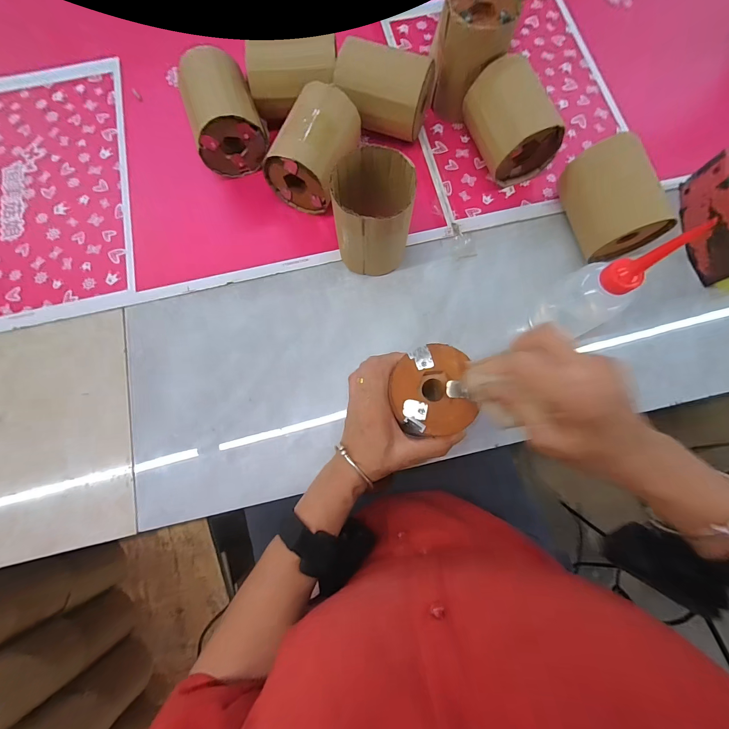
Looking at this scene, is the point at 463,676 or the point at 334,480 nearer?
the point at 463,676

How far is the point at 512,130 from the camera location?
0.353 m

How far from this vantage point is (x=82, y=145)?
1.496 feet

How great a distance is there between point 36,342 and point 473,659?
0.550 metres

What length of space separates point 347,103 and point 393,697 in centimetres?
52.0

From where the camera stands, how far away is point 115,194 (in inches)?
17.31

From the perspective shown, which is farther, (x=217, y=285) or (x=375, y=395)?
(x=217, y=285)

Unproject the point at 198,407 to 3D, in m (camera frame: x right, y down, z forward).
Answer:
(-0.194, 0.050, 0.366)

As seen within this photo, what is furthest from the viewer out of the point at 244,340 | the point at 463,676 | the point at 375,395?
the point at 244,340

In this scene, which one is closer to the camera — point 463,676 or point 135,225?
point 463,676

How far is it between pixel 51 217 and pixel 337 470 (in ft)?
1.711

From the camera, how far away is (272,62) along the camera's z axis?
0.379 metres

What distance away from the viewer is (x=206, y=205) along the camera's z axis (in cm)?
45.2

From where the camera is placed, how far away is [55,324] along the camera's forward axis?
40.0cm

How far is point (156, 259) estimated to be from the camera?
42.3 centimetres

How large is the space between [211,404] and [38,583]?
14.34 inches

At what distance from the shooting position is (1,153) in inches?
18.23

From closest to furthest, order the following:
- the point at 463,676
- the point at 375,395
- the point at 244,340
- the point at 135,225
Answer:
the point at 463,676, the point at 375,395, the point at 244,340, the point at 135,225

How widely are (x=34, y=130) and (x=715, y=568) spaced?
0.902m

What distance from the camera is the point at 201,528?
1.929 ft

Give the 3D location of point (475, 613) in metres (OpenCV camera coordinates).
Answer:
(0.067, 0.151, 0.190)

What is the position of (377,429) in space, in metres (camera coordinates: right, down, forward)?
(0.012, 0.060, 0.290)

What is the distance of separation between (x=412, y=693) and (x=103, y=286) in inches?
20.24
